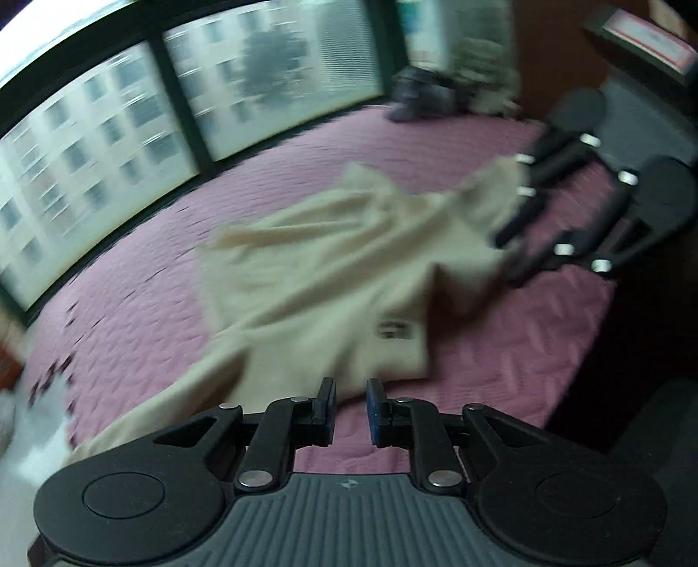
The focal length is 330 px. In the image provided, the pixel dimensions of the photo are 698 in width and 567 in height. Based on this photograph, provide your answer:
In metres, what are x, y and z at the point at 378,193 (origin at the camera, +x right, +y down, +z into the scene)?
(0.032, -0.134, 0.367)

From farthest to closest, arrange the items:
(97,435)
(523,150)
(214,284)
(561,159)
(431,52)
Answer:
1. (431,52)
2. (523,150)
3. (214,284)
4. (97,435)
5. (561,159)

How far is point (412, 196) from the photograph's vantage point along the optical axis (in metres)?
0.344

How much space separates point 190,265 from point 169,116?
456 mm

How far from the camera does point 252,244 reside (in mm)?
356

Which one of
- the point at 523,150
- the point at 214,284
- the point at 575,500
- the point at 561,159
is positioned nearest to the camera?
the point at 575,500

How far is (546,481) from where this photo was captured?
50 mm

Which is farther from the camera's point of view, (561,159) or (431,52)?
(431,52)

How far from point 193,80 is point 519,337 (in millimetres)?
786

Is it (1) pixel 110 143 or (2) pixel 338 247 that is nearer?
(2) pixel 338 247

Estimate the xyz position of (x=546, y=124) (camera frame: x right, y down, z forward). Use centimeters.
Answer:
(13.7, -12.8, 16.9)

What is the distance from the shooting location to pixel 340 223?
0.339 m

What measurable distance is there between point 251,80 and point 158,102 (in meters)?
0.235

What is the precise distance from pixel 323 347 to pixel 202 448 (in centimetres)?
14.8

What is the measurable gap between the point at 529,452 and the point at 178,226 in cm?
56.6

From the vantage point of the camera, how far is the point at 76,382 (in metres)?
0.277

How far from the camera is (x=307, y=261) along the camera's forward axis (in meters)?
0.307

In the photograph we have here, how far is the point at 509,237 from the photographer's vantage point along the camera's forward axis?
20.9 centimetres

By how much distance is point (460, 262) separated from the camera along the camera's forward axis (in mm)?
233

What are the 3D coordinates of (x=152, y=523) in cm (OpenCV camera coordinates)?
(-3.4, 3.7, 3.9)

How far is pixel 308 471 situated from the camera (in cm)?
17.0

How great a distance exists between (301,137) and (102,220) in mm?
510

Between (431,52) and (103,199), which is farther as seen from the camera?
(431,52)
